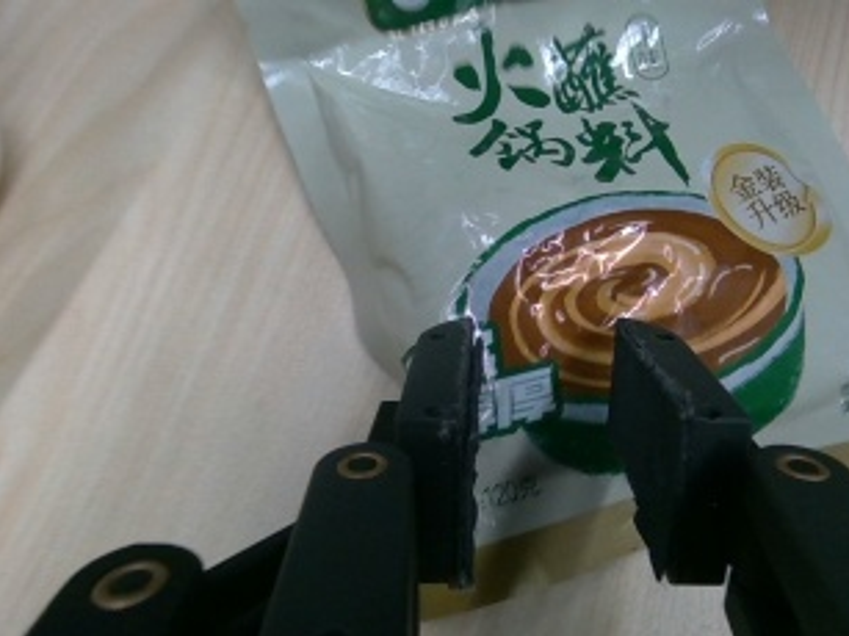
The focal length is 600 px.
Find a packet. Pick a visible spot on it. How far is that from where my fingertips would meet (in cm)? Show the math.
Where the fingertips would meet: pixel (546, 366), depth ≈ 11.2 cm
Packet: pixel (576, 170), depth ≈ 12.6 cm
Forward = object depth − fingertip depth = 12.6 − 11.2 = 1.4 cm
Right of the fingertips ≈ 0.8 cm
Down from the fingertips ≈ -4.0 cm
Total distance = √(forward² + right² + down²) = √(1.4² + 0.8² + (-4.0)²) = 4.3 cm
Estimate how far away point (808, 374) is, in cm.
11.2
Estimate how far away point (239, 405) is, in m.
0.127
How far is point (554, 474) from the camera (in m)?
0.101
